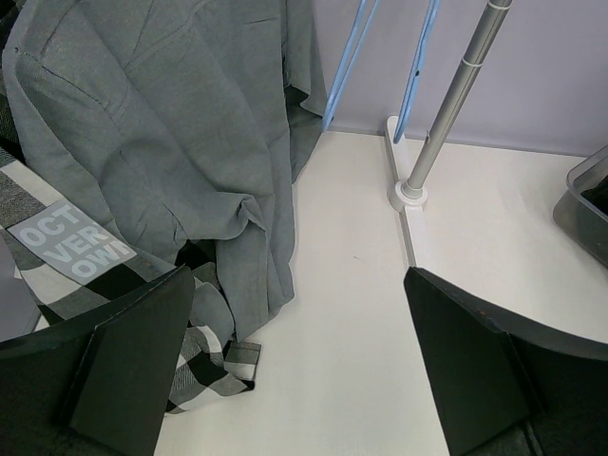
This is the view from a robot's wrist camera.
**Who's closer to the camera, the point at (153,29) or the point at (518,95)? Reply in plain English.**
Of the point at (153,29) and the point at (518,95), the one in front from the camera's view is the point at (153,29).

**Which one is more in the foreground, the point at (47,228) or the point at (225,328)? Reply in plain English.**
Of the two, the point at (47,228) and the point at (225,328), the one nearest the camera is the point at (47,228).

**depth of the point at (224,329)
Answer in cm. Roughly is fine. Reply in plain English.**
In camera coordinates, the point at (224,329) has a depth of 42 cm.

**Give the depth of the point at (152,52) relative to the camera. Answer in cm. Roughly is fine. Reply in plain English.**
The camera is separated from the point at (152,52) by 29 cm.

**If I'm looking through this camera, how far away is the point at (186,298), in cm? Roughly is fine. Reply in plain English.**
From the lens, the point at (186,298) is about 14 cm away.

